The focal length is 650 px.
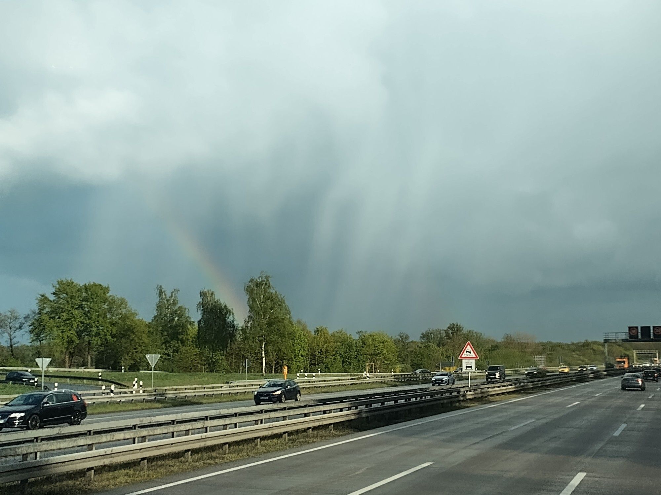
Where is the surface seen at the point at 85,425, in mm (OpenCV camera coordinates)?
(-5278, 3837, 14086)

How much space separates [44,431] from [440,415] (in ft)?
65.0

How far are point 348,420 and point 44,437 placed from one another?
41.8 ft

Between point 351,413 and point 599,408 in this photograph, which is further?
point 599,408

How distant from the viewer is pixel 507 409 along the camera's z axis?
32.9m

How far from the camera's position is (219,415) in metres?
18.2

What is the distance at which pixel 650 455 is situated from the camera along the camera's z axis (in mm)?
16062

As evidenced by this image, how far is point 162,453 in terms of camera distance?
14.1 metres

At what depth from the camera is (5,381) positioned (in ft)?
216

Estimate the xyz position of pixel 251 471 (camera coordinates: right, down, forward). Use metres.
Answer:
(-1.63, 4.62, 13.51)

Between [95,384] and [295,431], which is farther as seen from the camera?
[95,384]

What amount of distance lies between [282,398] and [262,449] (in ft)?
72.0

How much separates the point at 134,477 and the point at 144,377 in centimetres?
6769

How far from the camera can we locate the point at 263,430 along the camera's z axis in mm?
18062

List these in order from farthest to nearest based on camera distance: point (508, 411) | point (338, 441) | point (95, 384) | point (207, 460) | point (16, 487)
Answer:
point (95, 384), point (508, 411), point (338, 441), point (207, 460), point (16, 487)

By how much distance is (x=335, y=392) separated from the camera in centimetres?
5756

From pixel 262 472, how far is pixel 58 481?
3.82m

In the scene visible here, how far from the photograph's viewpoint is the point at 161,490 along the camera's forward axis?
37.1 feet

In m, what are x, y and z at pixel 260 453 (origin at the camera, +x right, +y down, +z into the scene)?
(-1.77, 5.22, 16.59)

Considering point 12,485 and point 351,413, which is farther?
point 351,413

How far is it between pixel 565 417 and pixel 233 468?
18641 mm

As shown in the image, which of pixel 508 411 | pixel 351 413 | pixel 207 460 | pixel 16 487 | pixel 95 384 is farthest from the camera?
pixel 95 384

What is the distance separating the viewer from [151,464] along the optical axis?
14.2 meters
